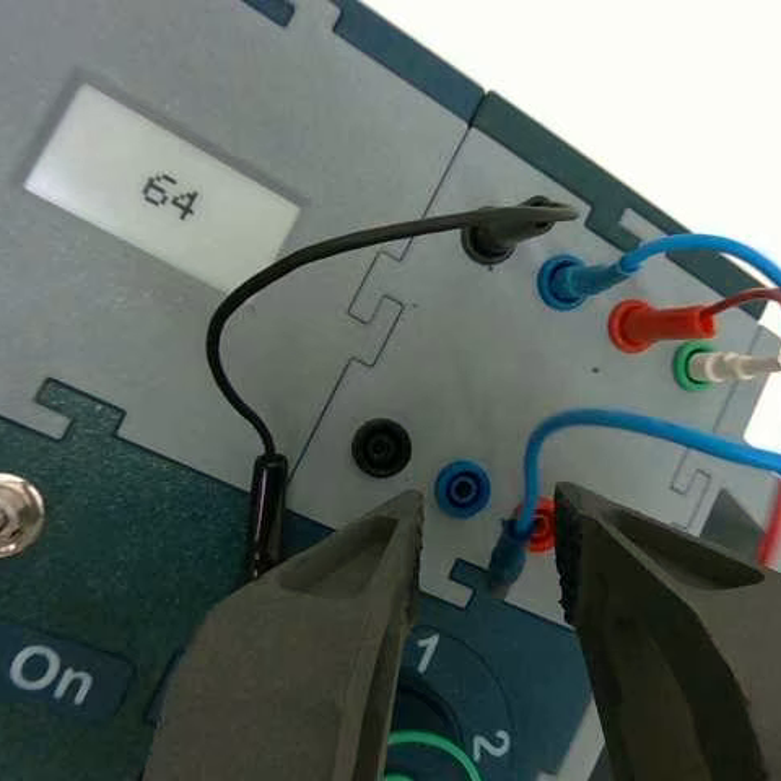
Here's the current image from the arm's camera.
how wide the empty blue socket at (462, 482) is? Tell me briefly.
14 millimeters, roughly.

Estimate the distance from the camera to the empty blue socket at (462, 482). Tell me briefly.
Maybe 171 millimeters.

